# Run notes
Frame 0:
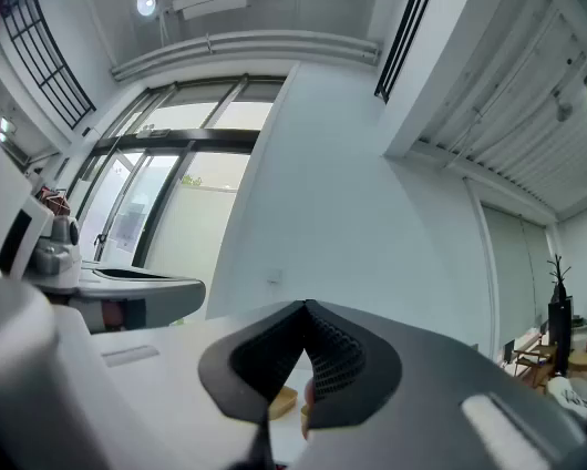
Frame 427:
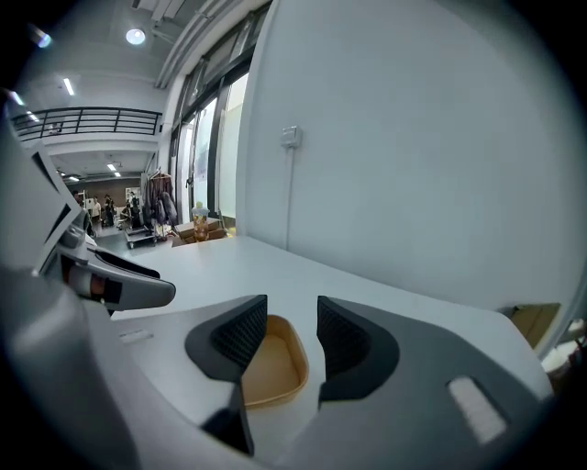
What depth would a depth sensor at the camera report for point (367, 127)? ~38.6 cm
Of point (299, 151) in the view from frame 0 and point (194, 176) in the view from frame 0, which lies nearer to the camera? point (299, 151) in the view from frame 0
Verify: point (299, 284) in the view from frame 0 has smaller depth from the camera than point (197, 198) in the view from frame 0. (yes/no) yes
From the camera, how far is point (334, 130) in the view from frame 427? ~45.2 cm
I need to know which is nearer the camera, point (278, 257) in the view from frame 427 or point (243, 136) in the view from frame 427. point (278, 257) in the view from frame 427
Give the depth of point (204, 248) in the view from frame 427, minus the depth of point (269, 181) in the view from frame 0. -63.1 cm
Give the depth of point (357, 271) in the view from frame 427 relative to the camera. ~48.1 cm
